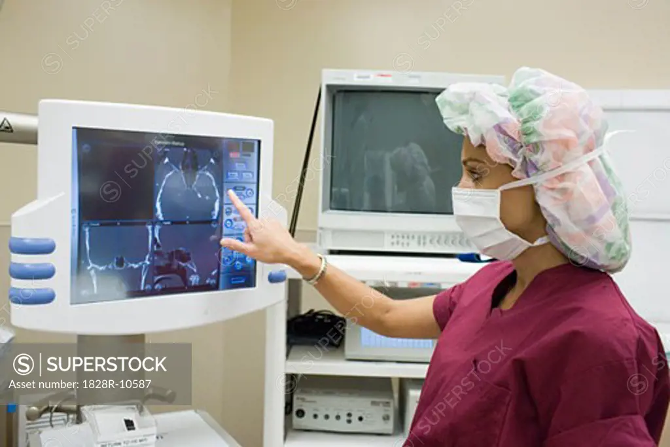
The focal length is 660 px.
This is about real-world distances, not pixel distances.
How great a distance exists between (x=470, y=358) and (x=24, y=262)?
31.1 inches

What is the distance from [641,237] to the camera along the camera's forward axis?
212 cm

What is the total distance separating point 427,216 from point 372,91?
1.27ft

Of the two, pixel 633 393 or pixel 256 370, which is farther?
pixel 256 370

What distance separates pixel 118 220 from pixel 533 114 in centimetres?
75

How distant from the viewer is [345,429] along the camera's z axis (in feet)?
5.87

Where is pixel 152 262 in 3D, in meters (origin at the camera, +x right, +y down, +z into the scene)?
(-0.35, 0.08, 1.26)

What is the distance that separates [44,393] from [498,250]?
118 cm

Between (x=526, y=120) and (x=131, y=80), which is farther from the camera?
(x=131, y=80)

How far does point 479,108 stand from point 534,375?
46 centimetres

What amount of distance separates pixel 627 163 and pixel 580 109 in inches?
44.9

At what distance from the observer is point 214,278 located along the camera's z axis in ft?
4.46

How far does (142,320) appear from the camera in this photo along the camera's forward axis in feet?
4.06

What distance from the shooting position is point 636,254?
2.12m

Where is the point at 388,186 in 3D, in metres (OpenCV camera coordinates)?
(0.15, -0.10, 1.87)

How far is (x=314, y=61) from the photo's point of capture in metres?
2.38

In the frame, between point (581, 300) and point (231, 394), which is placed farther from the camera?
point (231, 394)

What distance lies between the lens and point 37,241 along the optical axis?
1.09 metres

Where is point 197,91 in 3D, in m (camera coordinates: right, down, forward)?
(-0.48, -0.47, 2.32)

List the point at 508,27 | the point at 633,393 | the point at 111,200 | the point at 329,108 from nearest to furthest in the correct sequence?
1. the point at 633,393
2. the point at 111,200
3. the point at 329,108
4. the point at 508,27

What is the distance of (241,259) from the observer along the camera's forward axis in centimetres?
140

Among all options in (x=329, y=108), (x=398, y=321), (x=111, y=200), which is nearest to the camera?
(x=111, y=200)

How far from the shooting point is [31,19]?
189 centimetres
